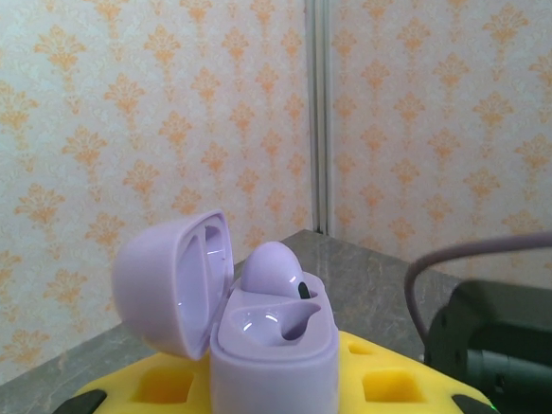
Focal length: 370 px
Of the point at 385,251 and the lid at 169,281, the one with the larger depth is the point at 385,251.
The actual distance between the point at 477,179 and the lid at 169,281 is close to 698 mm.
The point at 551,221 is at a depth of 587 mm.
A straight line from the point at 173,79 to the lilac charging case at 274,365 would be 596 mm long.
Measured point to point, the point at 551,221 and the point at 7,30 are 792 mm apart.
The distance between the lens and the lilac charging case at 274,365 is 50 mm.
